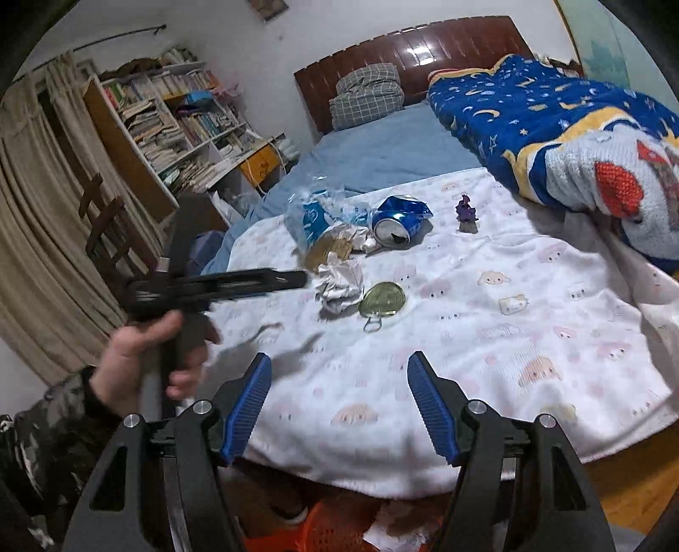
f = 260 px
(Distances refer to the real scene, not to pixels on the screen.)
- Can you estimate how far point column 404, row 349 is from point column 299, row 83?
- about 2.177 metres
- Can you estimate how far point column 338, row 117 is from point column 354, row 311?
- about 1.530 metres
- Can you estimate how far point column 504, row 140 is from point column 388, row 174?
- about 0.336 metres
- As seen in the photo, which lies farther from the camera: point column 388, row 174 or point column 504, row 140?
- point column 388, row 174
